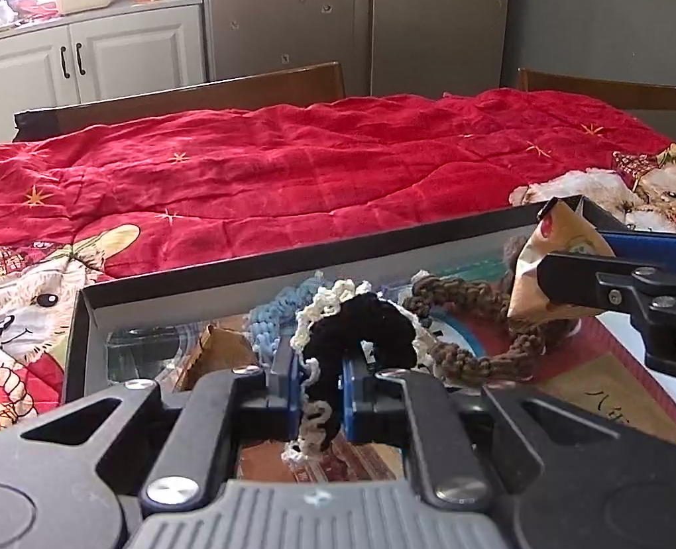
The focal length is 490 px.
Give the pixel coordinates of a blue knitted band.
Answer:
[278, 306]

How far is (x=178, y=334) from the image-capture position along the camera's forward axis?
24.4cm

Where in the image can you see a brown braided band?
[465,330]

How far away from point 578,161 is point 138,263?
15.92 inches

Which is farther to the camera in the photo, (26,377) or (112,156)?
(112,156)

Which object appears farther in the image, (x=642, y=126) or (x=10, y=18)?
(x=10, y=18)

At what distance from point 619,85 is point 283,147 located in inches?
26.80

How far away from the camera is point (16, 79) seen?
1.329 metres

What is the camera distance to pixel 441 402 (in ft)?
0.304

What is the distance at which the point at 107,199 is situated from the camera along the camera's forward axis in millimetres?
362

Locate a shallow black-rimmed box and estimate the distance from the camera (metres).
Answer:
(299, 258), 0.258 metres

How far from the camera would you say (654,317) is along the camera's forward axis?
4.37 inches

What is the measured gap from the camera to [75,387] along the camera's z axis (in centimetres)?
18.3

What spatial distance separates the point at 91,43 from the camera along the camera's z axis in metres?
1.359

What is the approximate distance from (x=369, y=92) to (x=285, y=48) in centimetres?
28.9

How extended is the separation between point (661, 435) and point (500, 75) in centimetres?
160.3

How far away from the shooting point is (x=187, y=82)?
153.6 centimetres

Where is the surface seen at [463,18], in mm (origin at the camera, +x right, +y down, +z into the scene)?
(388, -765, 1312)

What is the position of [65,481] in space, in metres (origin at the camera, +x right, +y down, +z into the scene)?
(-0.039, 0.031, 0.059)
